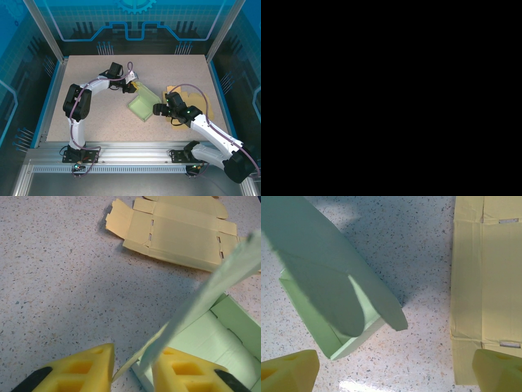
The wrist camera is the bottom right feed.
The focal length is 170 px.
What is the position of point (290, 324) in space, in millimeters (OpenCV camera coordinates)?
(-167, 50, 271)

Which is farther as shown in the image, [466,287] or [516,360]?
[466,287]

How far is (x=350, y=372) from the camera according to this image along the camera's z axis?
228 millimetres

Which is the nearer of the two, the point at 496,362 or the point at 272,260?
the point at 496,362

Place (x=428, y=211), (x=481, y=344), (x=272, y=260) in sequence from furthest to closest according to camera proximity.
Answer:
(x=272, y=260), (x=428, y=211), (x=481, y=344)

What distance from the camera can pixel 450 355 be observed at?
0.637 feet

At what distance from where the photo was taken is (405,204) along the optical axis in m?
0.240

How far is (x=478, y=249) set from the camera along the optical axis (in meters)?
0.196

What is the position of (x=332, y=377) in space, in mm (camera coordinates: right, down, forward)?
(-85, 120, 235)

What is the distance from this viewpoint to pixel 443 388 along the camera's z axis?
0.190 m

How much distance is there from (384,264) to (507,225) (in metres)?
0.158

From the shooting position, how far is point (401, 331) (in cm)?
21.5

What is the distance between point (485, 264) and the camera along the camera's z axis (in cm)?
19.4

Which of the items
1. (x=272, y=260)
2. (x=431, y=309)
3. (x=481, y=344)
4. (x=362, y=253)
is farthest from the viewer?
(x=272, y=260)

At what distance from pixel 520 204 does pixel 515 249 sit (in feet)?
0.181

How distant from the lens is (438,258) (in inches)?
8.45

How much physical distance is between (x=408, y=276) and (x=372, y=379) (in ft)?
0.476

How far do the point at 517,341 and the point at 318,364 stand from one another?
7.66 inches

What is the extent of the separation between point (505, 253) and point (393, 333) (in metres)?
0.164

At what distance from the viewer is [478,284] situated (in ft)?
0.627

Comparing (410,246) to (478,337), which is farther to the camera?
(410,246)

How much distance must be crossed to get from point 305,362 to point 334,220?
0.253m

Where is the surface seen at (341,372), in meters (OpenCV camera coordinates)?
(-0.071, 0.110, 0.232)
